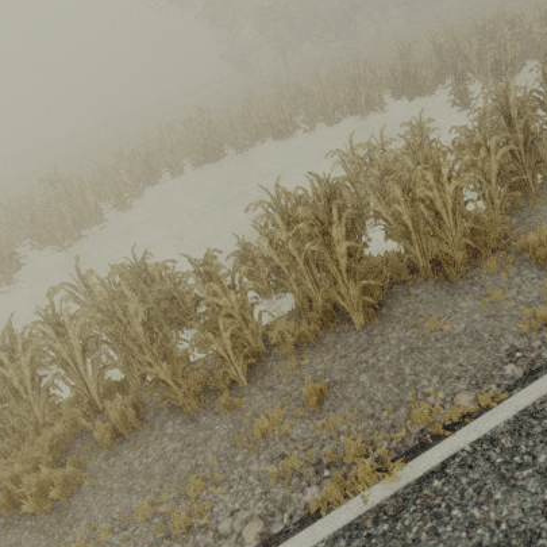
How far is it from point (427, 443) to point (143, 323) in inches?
195

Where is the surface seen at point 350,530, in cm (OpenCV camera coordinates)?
(64, 205, 364)

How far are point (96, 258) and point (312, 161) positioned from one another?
7976 millimetres

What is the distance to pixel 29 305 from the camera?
12.9 meters

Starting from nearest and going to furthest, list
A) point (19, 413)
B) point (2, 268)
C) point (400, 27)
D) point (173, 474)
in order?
point (173, 474) → point (19, 413) → point (2, 268) → point (400, 27)

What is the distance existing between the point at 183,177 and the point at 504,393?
16.5 metres

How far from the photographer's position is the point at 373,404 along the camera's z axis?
4.74m

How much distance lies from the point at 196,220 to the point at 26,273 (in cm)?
581

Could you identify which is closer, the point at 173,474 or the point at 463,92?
the point at 173,474

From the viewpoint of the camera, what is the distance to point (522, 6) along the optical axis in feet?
78.2

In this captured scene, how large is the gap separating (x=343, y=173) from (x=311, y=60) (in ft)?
89.0

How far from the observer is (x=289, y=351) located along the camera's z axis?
5.93 meters

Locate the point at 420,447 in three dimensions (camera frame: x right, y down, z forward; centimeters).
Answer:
(137, 159, 403)

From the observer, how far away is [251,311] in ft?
19.2

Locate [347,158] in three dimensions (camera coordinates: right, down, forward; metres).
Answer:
(1.68, -2.58, 9.32)

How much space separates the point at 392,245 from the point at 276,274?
269cm

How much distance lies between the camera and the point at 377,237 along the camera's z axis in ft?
30.4

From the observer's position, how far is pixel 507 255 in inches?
232

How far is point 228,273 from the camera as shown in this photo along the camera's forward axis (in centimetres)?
787

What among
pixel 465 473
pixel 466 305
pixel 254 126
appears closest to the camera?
pixel 465 473

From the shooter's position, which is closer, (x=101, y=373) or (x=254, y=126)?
(x=101, y=373)

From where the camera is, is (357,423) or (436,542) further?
(357,423)

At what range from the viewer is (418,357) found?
16.5 feet
